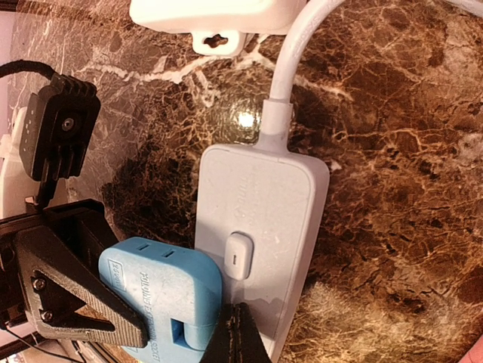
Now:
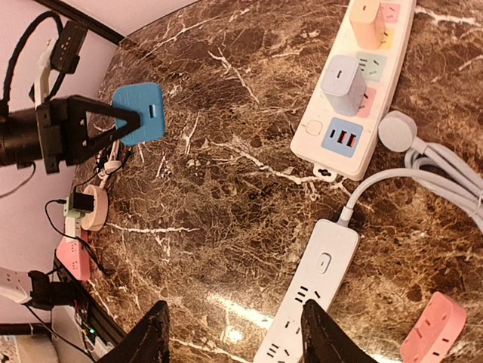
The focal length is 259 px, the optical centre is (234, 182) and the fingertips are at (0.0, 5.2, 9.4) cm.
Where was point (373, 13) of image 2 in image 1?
out of view
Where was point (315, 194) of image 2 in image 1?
[210, 93]
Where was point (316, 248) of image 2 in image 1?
[214, 220]
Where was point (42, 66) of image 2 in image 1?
out of view
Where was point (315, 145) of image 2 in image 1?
out of view
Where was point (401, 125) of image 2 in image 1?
out of view
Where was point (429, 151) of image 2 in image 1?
out of view
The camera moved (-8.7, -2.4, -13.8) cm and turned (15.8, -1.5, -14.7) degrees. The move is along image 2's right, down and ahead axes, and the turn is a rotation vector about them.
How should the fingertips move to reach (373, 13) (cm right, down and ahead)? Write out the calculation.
In image 1: out of view, so can't triangulate
Depth by eye: about 18.5 cm
Right of the camera: about 13.1 cm
Down from the camera: about -15.9 cm
From the fingertips = (right, down, depth) - fingertips = (13.1, -15.9, 18.5) - (0.0, 5.2, 9.4) = (13.1, -21.1, 9.1) cm
Would the fingertips close on that exact spot? no
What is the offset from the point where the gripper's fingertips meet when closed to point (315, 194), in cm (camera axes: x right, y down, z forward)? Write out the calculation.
In image 1: (210, 93)
Lens distortion: small
With the camera's turn undone = (210, 93) rotated by (-15.8, 1.5, 14.7) degrees = (231, 165)
Shift in x = 231 - 315 = -84 px
Pixels from centre = 231 - 234 = -3 px
Depth = (focal length * move right - pixels from centre * move ahead) / shift = (259 * (-8.7) - (-3) * (-13.8)) / (-84) = (-2253.3 - 41.4) / (-84) = -2294.7 / (-84) = 27.3 cm
Right of the camera: about 8.8 cm
Down from the camera: about 1.4 cm
From the fingertips = (right, down, depth) - fingertips = (8.8, 1.4, 27.3) - (0.0, 5.2, 9.4) = (8.8, -3.8, 17.9) cm
Would the fingertips close on that exact spot? no
